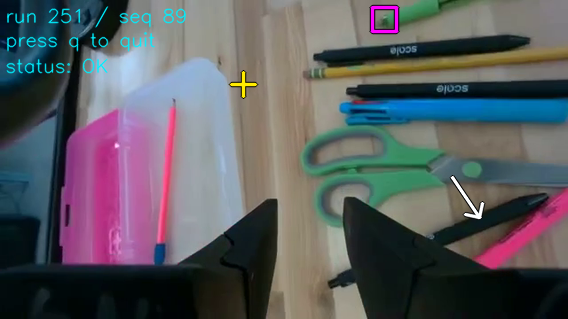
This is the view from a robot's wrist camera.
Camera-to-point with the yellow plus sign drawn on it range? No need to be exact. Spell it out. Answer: Twenty-nine centimetres.
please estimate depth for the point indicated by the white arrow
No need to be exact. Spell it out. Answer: Seventeen centimetres.
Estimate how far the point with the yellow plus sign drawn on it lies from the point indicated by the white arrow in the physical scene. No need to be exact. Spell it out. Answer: Twenty-three centimetres.
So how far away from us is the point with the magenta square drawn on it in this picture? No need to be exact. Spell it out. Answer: Twenty-two centimetres.
